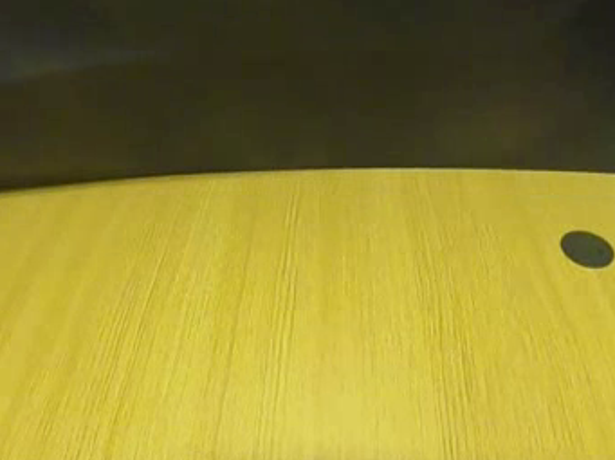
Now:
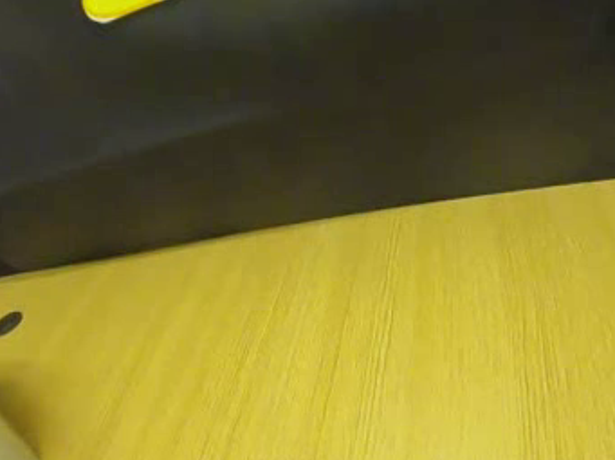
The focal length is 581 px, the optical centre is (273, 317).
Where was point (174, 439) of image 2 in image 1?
[46, 423]
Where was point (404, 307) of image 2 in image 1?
[306, 285]
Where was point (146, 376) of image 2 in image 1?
[11, 343]
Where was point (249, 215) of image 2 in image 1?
[133, 162]
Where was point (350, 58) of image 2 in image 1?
[288, 5]
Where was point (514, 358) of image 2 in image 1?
[428, 354]
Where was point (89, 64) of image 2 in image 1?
out of view
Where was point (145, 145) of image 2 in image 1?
[30, 74]
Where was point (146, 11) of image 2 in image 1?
out of view
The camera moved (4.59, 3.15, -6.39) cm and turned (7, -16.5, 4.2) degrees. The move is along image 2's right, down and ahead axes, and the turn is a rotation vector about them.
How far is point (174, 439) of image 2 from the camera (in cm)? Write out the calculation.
Same point in image 1: (46, 423)
Lens distortion: too large to triangulate
Depth ≈ 50.0 cm
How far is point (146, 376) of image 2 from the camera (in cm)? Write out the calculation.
Same point in image 1: (11, 343)
Lens distortion: too large to triangulate
Depth ≈ 58.5 cm
